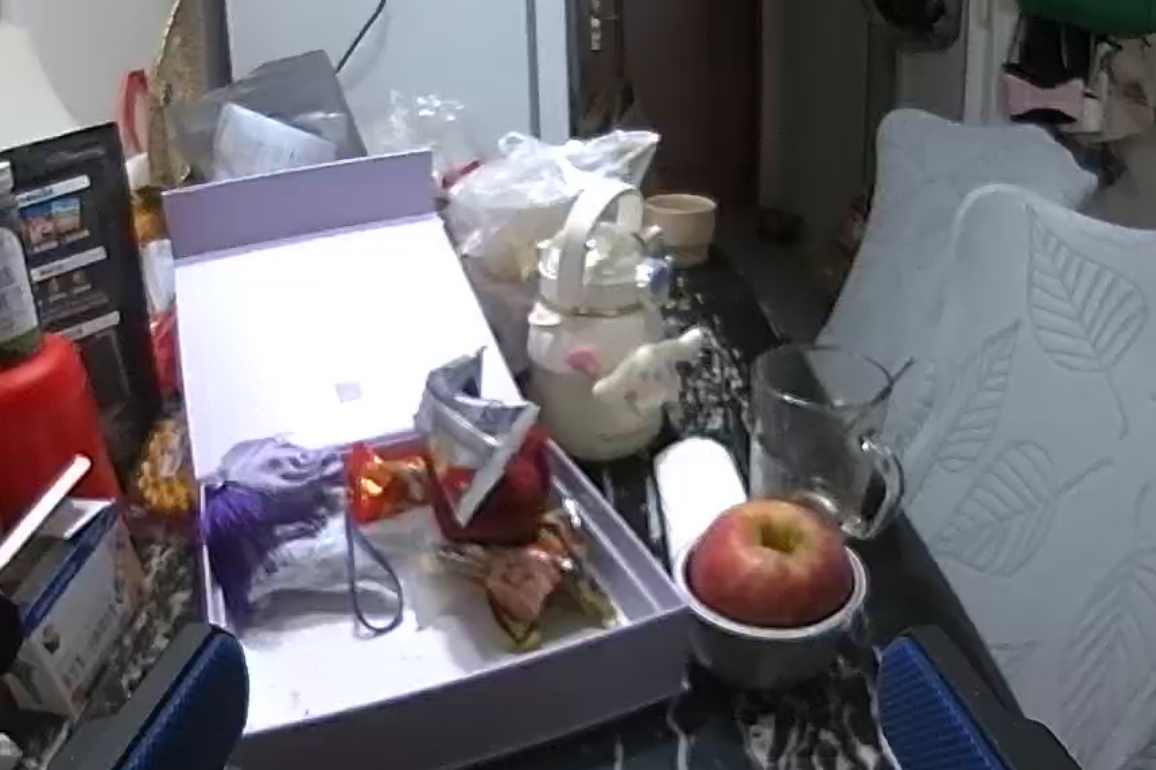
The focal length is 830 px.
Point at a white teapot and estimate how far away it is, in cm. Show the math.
Location: (606, 364)
Edge pixels: (528, 356), (666, 292)
Apparent size = sqrt((666 - 528)^2 + (356 - 292)^2) = 152 px
Actual size: about 10.4 cm
Depth = focal length * actual size / apparent size = 830 * 10.4 / 152 = 56.8 cm
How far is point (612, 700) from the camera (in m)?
0.382
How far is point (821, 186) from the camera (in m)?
3.462
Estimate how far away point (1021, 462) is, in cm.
53.4
